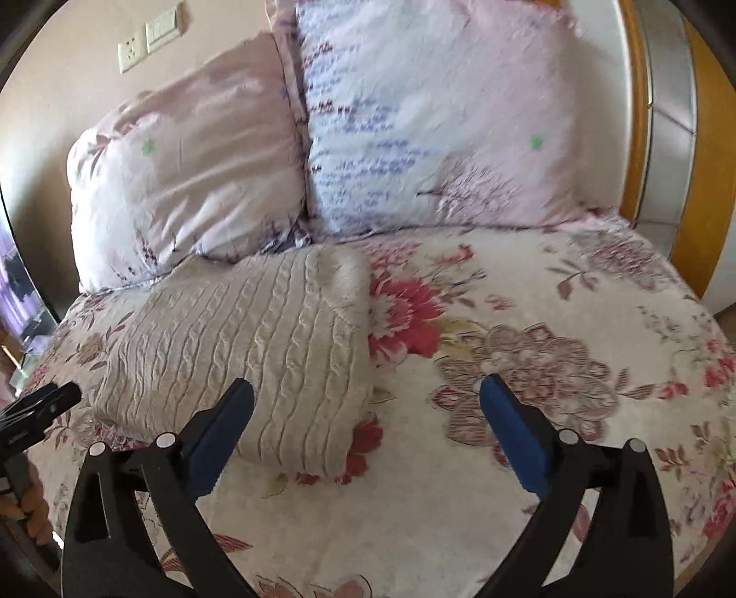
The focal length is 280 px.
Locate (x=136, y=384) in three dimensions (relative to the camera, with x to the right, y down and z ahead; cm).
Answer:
(-19.1, 7.1, 16.9)

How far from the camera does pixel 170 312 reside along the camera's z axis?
0.22 metres

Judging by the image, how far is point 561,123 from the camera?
0.860 feet

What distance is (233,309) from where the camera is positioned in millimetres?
214

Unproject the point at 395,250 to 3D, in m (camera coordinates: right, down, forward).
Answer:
(0.034, -0.060, 0.345)

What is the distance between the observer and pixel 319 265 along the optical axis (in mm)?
259

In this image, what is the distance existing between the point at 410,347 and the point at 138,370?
0.23 m

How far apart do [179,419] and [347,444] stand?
0.370 feet

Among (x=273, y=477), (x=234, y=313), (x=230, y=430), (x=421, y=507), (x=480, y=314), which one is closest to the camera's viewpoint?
(x=230, y=430)

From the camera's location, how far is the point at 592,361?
181mm

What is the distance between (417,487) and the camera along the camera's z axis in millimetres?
138

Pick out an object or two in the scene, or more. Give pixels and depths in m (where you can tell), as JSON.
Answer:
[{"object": "sweater", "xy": [243, 354], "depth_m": 0.179}, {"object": "wall socket", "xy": [131, 53]}, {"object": "screen", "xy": [18, 294]}, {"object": "bedspread", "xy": [552, 368], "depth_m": 0.187}, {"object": "wooden headboard", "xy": [690, 152]}]

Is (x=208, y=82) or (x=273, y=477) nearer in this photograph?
(x=273, y=477)

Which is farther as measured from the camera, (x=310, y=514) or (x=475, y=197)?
(x=475, y=197)

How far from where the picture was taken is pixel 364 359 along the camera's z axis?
0.582ft

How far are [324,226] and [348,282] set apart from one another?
0.17 meters

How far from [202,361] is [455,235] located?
1.075 feet

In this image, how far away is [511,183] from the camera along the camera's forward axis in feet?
1.02
